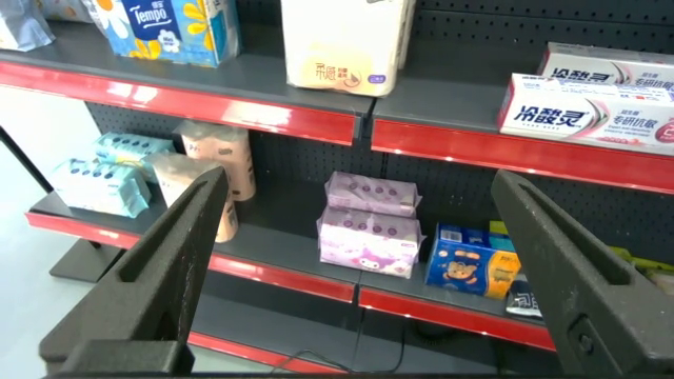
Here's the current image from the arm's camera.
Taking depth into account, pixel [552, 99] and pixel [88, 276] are 1.42 m apart.
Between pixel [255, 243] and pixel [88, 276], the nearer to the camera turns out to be pixel [255, 243].
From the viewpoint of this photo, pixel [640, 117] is 0.37 m away.
